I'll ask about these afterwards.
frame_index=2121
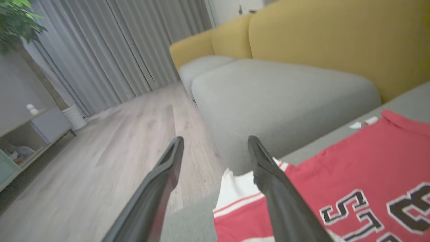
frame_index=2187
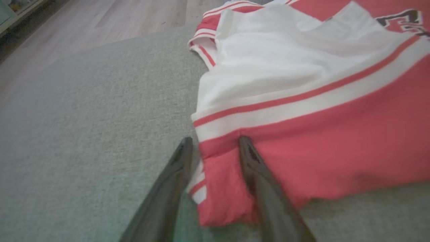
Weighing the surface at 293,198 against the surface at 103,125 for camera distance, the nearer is the surface at 293,198.
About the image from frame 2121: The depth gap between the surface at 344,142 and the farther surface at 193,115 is 1.3 m.
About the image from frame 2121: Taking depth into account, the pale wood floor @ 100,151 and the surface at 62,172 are 0.4 m apart.
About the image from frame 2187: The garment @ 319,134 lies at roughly 0.1 m from the camera.
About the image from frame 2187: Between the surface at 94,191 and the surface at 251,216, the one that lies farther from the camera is the surface at 94,191.
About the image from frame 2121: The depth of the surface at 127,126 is 1.9 m.
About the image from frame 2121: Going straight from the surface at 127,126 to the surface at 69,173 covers 0.7 m.
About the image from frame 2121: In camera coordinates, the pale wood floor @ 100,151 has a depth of 1.6 m.
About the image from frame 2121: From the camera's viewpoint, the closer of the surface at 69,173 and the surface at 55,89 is the surface at 69,173.
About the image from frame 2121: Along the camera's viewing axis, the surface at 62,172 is 1.4 m out.
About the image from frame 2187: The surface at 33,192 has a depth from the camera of 0.1 m.
